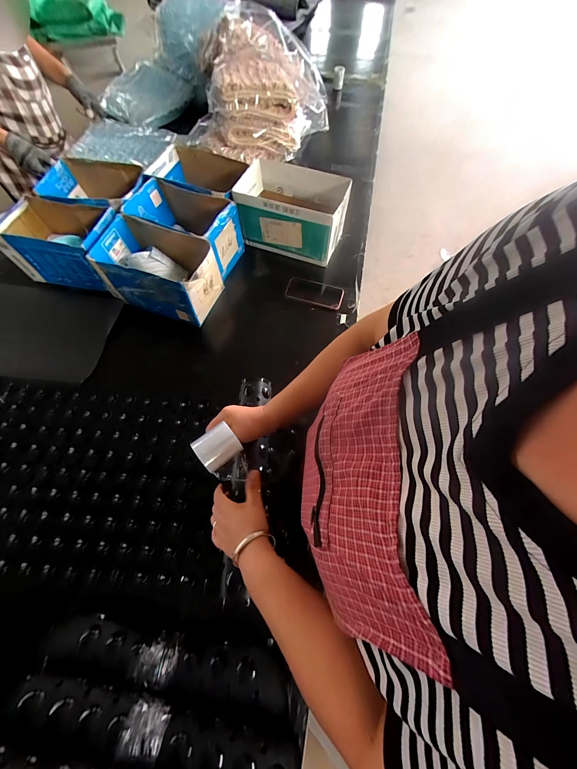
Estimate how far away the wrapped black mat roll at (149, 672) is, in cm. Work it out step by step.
Opposite edges: (43, 641), (287, 689)
True size: about 39.7 cm
Apparent size = sqrt((287 - 43)^2 + (689 - 641)^2) = 249 px
Focal length: about 270 px
Distance = focal length * true size / apparent size = 270 * 39.7 / 249 = 43.0 cm
